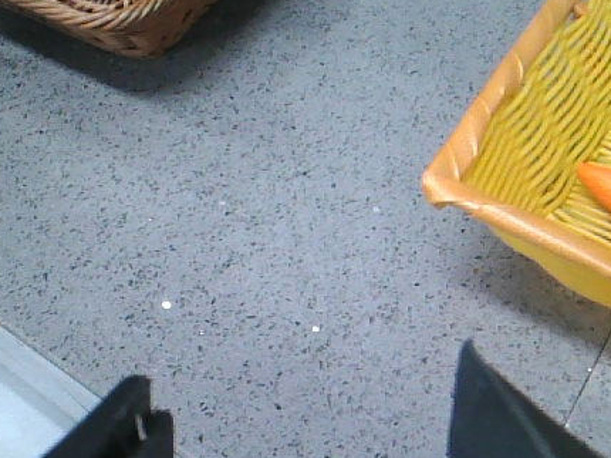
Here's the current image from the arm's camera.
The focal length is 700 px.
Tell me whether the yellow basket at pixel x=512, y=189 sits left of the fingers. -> No
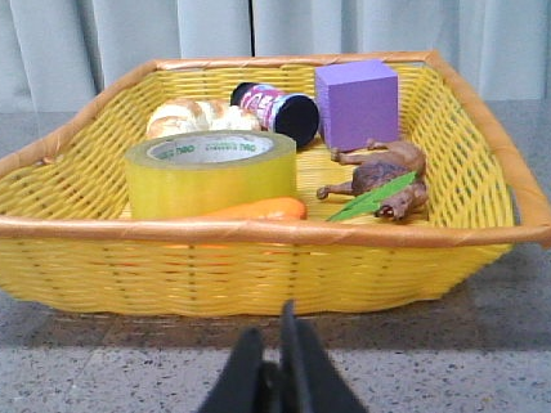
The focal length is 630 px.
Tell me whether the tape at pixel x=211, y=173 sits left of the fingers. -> Yes
